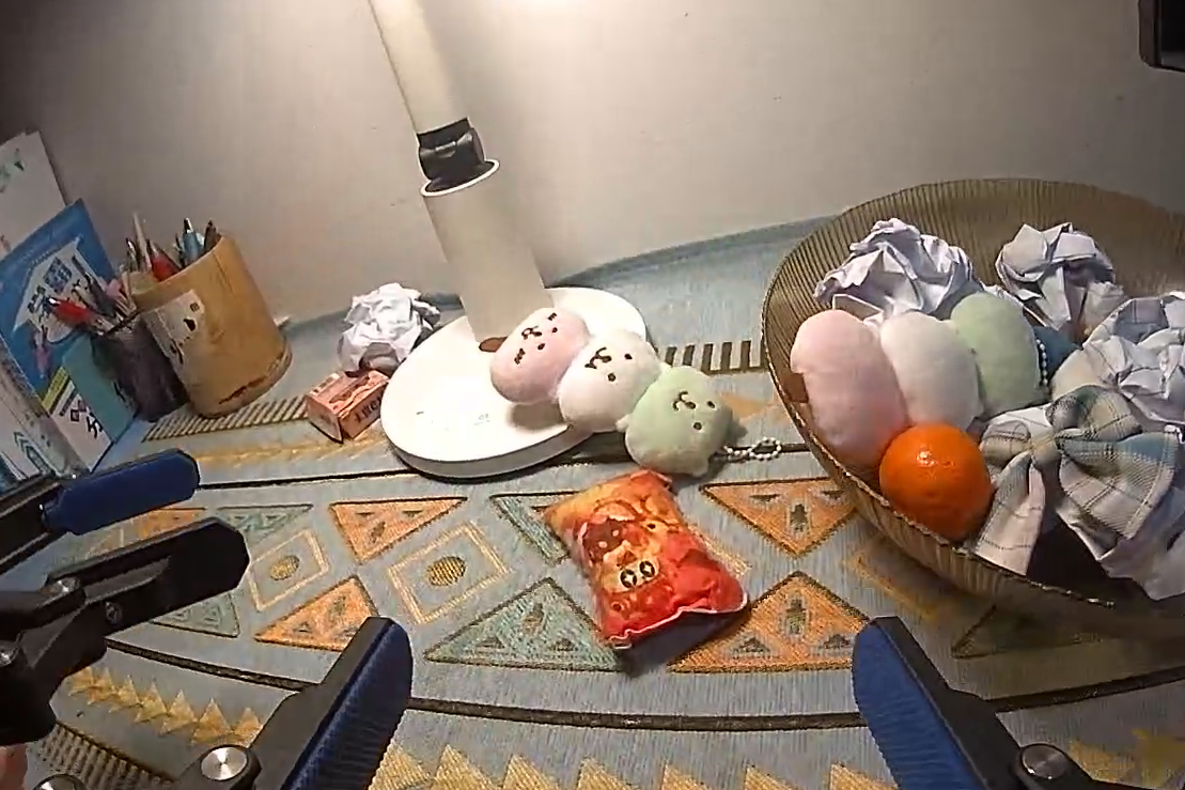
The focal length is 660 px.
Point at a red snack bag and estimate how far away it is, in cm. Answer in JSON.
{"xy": [652, 572], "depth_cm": 22.9}
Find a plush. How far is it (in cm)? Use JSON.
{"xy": [842, 365], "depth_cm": 20.7}
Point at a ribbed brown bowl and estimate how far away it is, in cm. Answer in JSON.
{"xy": [1156, 249], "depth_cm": 25.2}
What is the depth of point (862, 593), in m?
0.227
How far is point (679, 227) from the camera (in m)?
0.399
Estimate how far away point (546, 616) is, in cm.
25.3
